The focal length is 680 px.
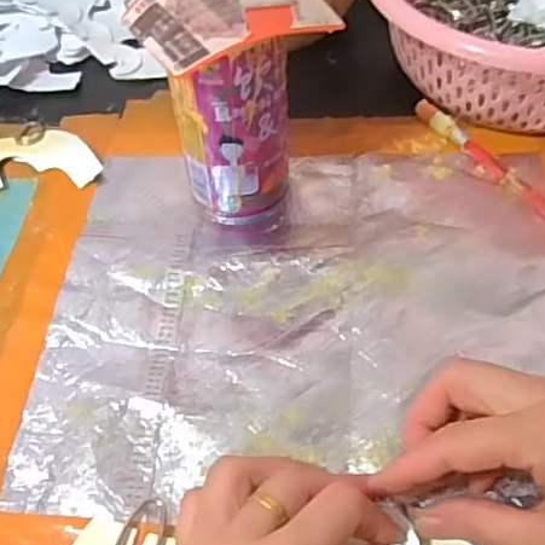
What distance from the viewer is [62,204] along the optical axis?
42.3 cm

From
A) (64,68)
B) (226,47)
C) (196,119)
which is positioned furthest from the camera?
(64,68)

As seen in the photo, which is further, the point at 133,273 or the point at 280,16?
the point at 133,273

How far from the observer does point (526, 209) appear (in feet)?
1.37

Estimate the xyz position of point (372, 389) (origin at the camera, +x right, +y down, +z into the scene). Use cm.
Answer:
(5.0, 5.9, 34.2)

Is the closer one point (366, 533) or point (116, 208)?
point (366, 533)

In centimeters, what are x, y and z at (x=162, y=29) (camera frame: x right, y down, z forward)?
(-5.4, -11.8, 33.4)

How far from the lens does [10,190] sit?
1.425 ft

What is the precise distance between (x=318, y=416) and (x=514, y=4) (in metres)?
0.35

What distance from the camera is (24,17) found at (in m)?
0.53

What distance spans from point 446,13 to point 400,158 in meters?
0.14

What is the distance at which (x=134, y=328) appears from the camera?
0.37 meters

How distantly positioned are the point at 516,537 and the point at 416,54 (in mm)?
305

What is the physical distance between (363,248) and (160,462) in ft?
0.55

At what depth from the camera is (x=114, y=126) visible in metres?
0.47

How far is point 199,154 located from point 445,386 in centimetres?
18.6

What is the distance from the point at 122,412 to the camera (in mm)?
332

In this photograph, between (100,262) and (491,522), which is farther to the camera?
(100,262)

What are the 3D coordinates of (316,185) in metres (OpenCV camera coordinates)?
(0.027, -0.055, 0.435)

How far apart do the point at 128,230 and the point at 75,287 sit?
2.03 inches

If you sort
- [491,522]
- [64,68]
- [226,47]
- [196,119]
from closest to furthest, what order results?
[491,522] < [226,47] < [196,119] < [64,68]

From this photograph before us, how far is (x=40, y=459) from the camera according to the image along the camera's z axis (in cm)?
31.9

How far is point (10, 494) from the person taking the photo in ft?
1.01
